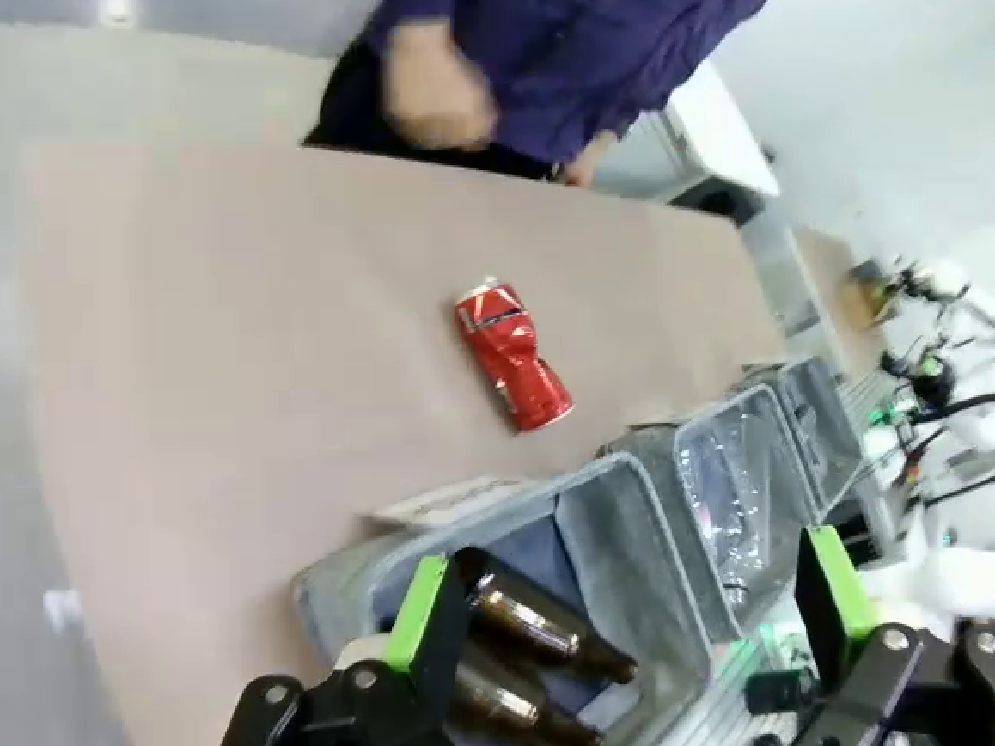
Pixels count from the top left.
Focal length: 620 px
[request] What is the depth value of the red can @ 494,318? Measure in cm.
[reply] About 50.6 cm.
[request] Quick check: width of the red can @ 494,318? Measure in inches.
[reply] It's about 1.9 in across.
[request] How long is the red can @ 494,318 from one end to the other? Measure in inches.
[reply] Around 5.0 in long.
